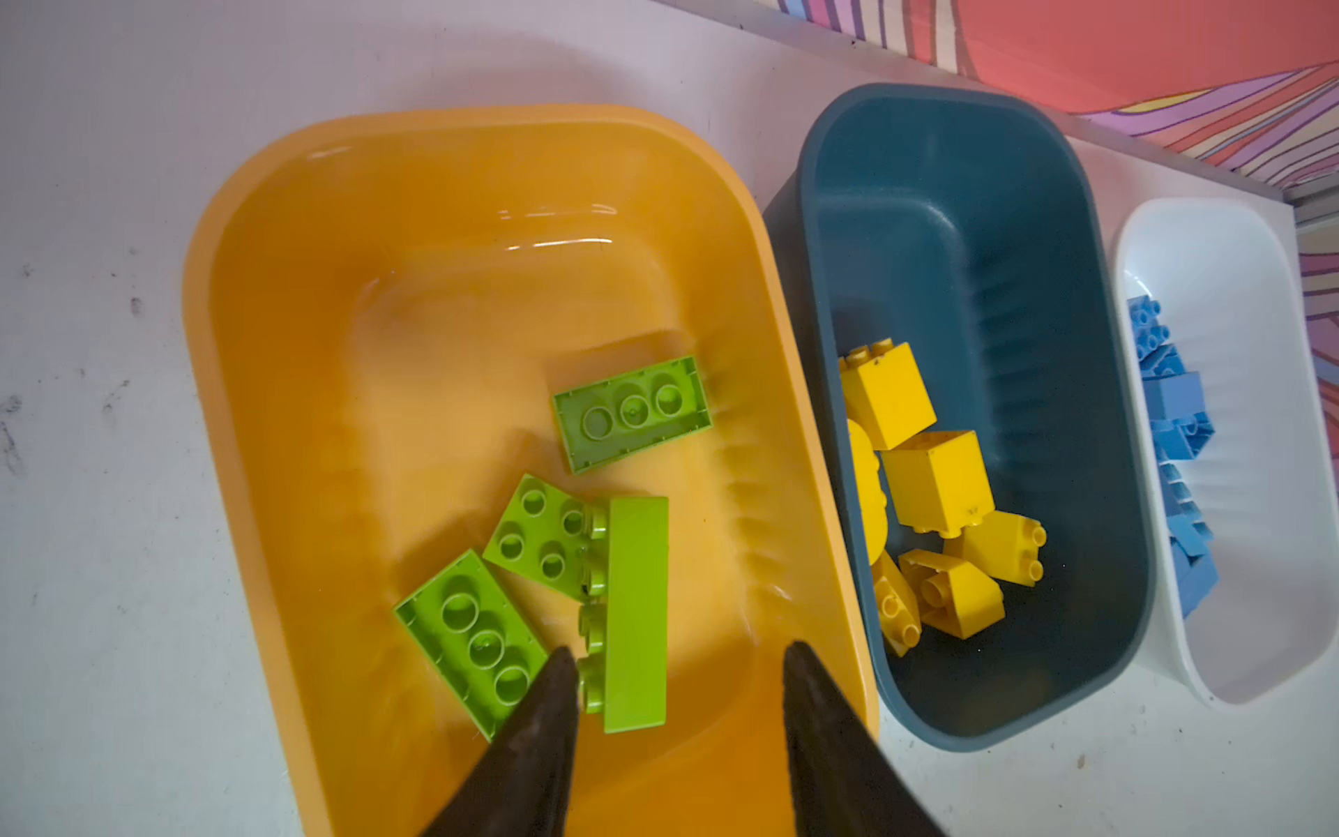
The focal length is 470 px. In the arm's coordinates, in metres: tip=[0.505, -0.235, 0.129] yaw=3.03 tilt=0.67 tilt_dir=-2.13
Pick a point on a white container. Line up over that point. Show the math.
White container: pixel (1201, 254)
Going straight down, the gripper lands at: (612, 609)
Error right in the picture ≈ 0.375 m
Error up in the picture ≈ 0.167 m
Picture right, in the arm's axes = (cos(yaw), sin(yaw)) = (cos(3.03), sin(3.03)) = (-0.994, 0.111)
Picture up, in the arm's axes = (-sin(yaw), cos(yaw)) = (-0.111, -0.994)
Move = error right * picture right + error up * picture up = 0.375 * (-0.994, 0.111) + 0.167 * (-0.111, -0.994) = (-0.391, -0.124) m
Goal = tip + move = (0.505, -0.235) + (-0.391, -0.124) = (0.114, -0.359) m
Length of the move = sqrt((-0.391)^2 + (-0.124)^2) = 0.410 m
Lined up to begin with (within 0.02 m)? 0.410 >= 0.02, so no
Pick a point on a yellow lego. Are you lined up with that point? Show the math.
Yellow lego: pixel (890, 408)
Going straight down, the gripper lands at: (612, 609)
Error right in the picture ≈ 0.133 m
Error up in the picture ≈ 0.066 m
Picture right, in the arm's axes = (cos(yaw), sin(yaw)) = (cos(3.03), sin(3.03)) = (-0.994, 0.111)
Picture up, in the arm's axes = (-sin(yaw), cos(yaw)) = (-0.111, -0.994)
Move = error right * picture right + error up * picture up = 0.133 * (-0.994, 0.111) + 0.066 * (-0.111, -0.994) = (-0.140, -0.051) m
Goal = tip + move = (0.505, -0.235) + (-0.140, -0.051) = (0.365, -0.286) m
Length of the move = sqrt((-0.140)^2 + (-0.051)^2) = 0.149 m
Lined up (within 0.02 m)? 0.149 >= 0.02, so no
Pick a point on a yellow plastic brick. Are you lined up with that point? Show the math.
Yellow plastic brick: pixel (1001, 542)
Going straight down, the gripper lands at: (612, 609)
Error right in the picture ≈ 0.211 m
Error up in the picture ≈ 0.005 m
Picture right, in the arm's axes = (cos(yaw), sin(yaw)) = (cos(3.03), sin(3.03)) = (-0.994, 0.111)
Picture up, in the arm's axes = (-sin(yaw), cos(yaw)) = (-0.111, -0.994)
Move = error right * picture right + error up * picture up = 0.211 * (-0.994, 0.111) + 0.005 * (-0.111, -0.994) = (-0.210, 0.018) m
Goal = tip + move = (0.505, -0.235) + (-0.210, 0.018) = (0.295, -0.217) m
Length of the move = sqrt((-0.210)^2 + 0.018^2) = 0.211 m
Lined up (within 0.02 m)? 0.211 >= 0.02, so no
